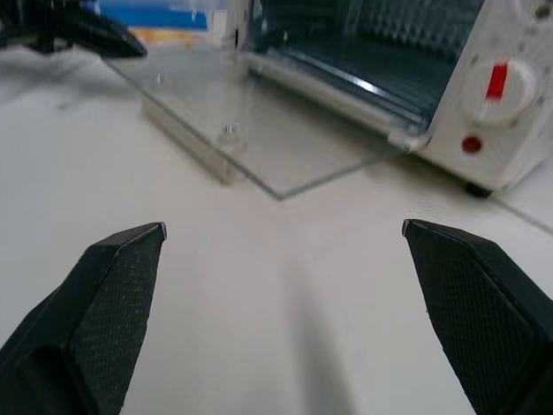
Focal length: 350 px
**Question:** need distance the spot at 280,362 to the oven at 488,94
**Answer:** 21.2 centimeters.

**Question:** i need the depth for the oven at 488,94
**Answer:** 22.7 centimeters.

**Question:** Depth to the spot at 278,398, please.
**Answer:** 13.3 centimeters.

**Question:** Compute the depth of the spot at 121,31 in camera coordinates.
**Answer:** 29.7 centimeters.

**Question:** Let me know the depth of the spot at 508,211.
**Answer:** 25.9 centimeters.

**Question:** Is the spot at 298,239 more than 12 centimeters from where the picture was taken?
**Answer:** Yes.

